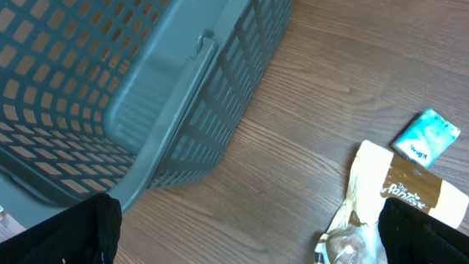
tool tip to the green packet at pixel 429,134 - 15.0 inches
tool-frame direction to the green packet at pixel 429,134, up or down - down
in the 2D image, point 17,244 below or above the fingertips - below
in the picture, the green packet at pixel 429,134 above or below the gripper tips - above
